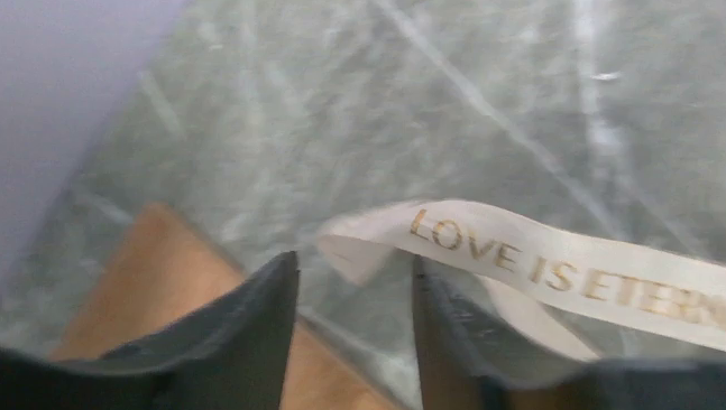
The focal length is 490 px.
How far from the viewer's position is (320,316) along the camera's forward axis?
10.45 inches

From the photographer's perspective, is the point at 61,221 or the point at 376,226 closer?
the point at 376,226

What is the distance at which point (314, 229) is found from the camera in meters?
0.274

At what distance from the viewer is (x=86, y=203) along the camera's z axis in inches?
13.11

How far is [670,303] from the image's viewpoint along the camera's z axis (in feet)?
0.663

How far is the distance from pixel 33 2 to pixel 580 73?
29.5cm

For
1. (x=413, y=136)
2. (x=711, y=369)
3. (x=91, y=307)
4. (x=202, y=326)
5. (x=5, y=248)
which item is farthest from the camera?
(x=5, y=248)

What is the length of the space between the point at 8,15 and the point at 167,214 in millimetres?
135

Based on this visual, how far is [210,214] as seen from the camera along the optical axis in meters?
0.299

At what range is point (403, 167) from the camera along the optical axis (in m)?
0.262

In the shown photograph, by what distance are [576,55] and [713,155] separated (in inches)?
3.08

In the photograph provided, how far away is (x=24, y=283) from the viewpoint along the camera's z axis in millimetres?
342

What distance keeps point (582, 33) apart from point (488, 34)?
4.7 centimetres

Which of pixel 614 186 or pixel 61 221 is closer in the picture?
pixel 614 186

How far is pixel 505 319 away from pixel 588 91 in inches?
4.71

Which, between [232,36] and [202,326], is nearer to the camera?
[202,326]

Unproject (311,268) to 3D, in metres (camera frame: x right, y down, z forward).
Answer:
(-0.029, 0.035, 0.271)

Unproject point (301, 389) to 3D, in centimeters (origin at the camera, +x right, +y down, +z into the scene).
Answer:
(-3.2, 9.6, 25.2)

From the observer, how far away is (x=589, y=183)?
23.0 centimetres

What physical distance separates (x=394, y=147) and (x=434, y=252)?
0.064 meters

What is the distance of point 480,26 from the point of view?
0.851 ft

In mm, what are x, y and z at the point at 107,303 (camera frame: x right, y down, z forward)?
(-160, 61, 304)

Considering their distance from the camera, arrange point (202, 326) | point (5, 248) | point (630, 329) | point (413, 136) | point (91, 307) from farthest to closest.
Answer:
point (5, 248), point (91, 307), point (413, 136), point (630, 329), point (202, 326)
